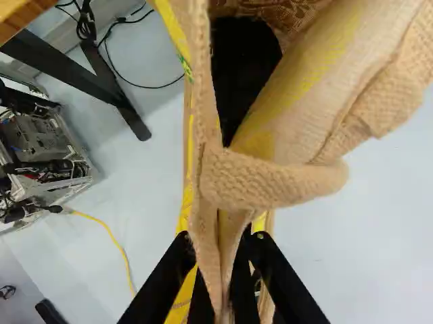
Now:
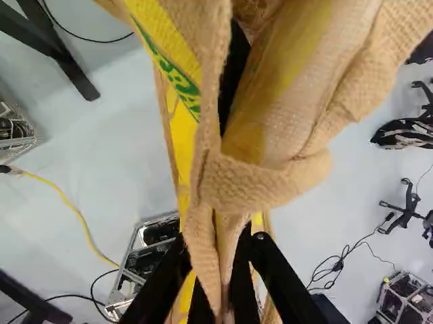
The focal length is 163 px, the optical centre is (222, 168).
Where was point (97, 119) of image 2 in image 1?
[147, 157]
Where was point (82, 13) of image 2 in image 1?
[140, 64]
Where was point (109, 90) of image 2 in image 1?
[159, 130]
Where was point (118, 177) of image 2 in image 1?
[161, 216]
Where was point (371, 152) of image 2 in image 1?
out of view
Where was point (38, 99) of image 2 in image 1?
[100, 142]
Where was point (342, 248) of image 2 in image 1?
out of view
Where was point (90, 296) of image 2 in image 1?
out of view
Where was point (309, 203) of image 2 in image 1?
[401, 258]
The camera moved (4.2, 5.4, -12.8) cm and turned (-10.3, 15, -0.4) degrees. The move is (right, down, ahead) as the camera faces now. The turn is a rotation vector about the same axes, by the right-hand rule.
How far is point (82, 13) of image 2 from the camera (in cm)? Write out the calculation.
Match in image 1: (140, 64)
Lens distortion: too large to triangulate
Depth by eye ≈ 71.8 cm
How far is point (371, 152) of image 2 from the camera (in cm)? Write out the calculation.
Match in image 1: out of view, so can't triangulate
Depth by eye ≈ 152.6 cm
